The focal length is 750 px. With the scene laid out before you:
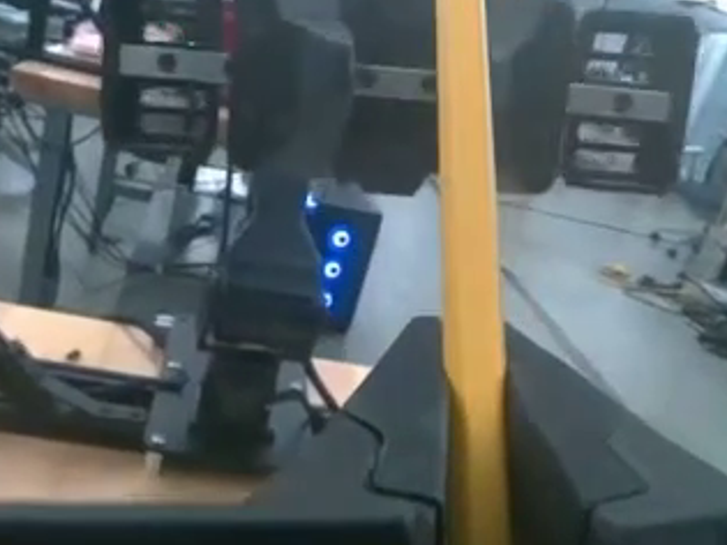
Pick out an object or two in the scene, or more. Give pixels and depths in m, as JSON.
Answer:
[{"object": "pencil", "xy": [455, 63], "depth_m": 0.106}]

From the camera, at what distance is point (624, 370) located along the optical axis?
324.0cm

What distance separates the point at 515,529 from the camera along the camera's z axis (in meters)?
0.08

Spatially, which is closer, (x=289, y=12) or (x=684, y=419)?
(x=289, y=12)

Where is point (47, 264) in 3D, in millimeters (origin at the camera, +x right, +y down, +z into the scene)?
(-788, -22, 1882)

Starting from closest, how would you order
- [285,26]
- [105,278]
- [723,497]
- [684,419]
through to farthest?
[723,497] < [285,26] < [105,278] < [684,419]

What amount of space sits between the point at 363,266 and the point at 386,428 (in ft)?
8.71

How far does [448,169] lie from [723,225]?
198.00 inches

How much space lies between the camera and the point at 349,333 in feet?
9.38

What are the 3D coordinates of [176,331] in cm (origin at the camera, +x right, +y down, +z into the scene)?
(-16.8, 5.2, 68.2)

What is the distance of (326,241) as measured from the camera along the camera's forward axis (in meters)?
2.65

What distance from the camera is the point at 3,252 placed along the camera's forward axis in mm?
2598

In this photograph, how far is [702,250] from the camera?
15.759 ft

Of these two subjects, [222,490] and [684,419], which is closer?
[222,490]

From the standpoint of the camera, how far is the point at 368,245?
105.93 inches

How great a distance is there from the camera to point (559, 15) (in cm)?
21.4

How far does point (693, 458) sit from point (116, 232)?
9.337 ft

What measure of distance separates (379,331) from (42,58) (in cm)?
164.5
